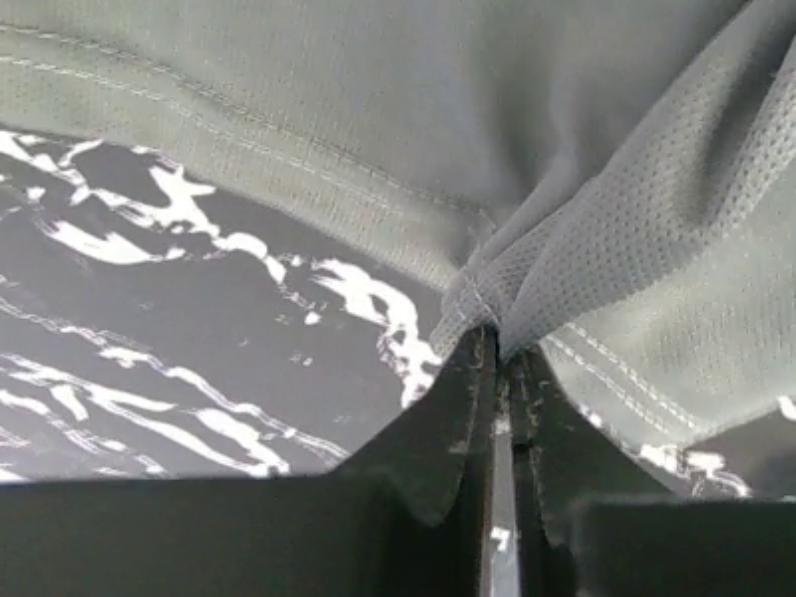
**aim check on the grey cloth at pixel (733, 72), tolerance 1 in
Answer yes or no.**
No.

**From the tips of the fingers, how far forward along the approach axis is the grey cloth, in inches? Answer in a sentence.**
The grey cloth is 0.4 in ahead.

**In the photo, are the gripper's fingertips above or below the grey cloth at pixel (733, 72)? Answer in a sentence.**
The gripper's fingertips appear below the grey cloth at pixel (733, 72) in the photo.

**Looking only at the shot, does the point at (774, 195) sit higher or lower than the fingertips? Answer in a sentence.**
In the shot, the point at (774, 195) appears higher than the fingertips.

